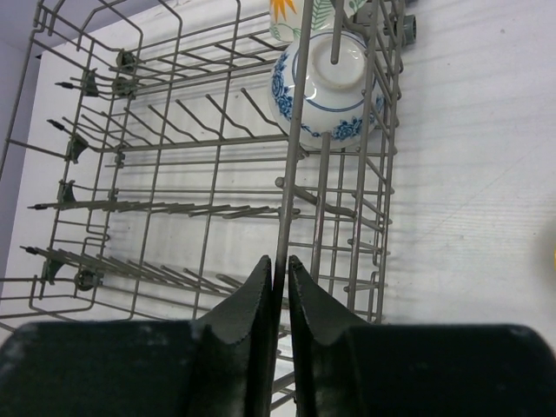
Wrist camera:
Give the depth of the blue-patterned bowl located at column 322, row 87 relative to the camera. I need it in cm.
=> 28.4
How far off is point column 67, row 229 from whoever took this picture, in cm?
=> 61.2
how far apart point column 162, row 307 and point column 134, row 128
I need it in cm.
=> 29.0
